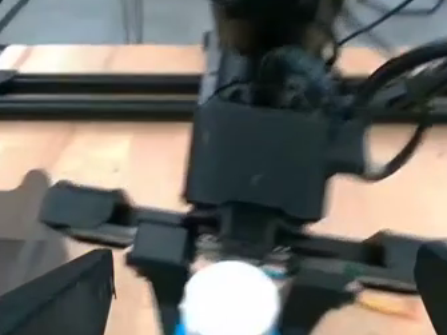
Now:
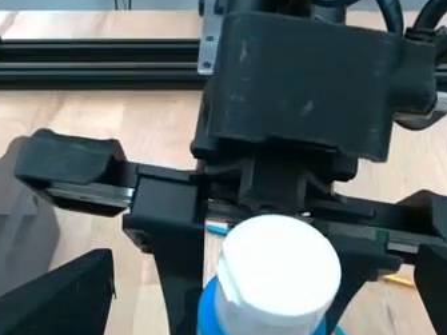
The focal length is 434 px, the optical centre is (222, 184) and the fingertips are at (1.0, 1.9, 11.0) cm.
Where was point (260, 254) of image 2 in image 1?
[215, 295]
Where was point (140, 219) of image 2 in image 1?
[141, 258]
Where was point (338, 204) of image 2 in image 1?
[307, 242]
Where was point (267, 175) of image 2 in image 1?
[242, 221]
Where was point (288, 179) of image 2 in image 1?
[259, 225]
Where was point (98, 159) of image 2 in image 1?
[104, 206]
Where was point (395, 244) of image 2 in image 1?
[362, 276]
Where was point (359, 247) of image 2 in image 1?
[319, 281]
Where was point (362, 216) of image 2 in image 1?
[333, 255]
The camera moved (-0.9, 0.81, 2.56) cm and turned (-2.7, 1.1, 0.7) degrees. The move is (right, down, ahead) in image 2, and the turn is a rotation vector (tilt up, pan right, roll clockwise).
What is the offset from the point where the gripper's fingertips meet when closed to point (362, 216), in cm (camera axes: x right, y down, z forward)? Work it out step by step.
Same point in image 1: (333, 255)
Lens distortion: small
Corrected for the turn = (333, 255) rotated by (2.7, -1.1, -0.7) degrees = (324, 233)
Parallax in x = 324 - 362 = -38 px
Pixels from centre = 324 - 222 = 102 px
Depth = (focal length * move right - pixels from centre * move ahead) / parallax = (434 * (-0.9) - 102 * 2.56) / (-38) = (-390.6 - 261.12) / (-38) = -651.72 / (-38) = 17.2 cm
Right of the camera = (x - centre x) * depth / focal length = (362 - 222) * 17.2 / 434 = 5.5 cm
Down from the camera = (y - centre y) * depth / focal length = (216 - 184) * 17.2 / 434 = 1.3 cm
From the fingertips = (right, down, depth) - fingertips = (5.5, 1.3, 17.2) - (1.0, 1.9, 11.0) = (4.5, -0.6, 6.2) cm
Would the fingertips close on that exact spot? no
